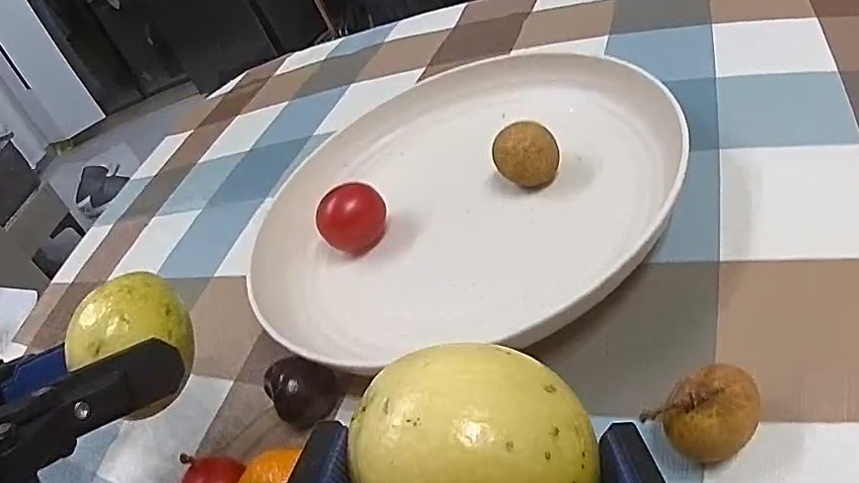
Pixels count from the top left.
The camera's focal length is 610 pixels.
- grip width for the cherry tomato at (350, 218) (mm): 31
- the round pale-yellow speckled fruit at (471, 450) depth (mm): 98
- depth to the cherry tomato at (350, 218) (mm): 260
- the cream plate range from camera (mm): 245
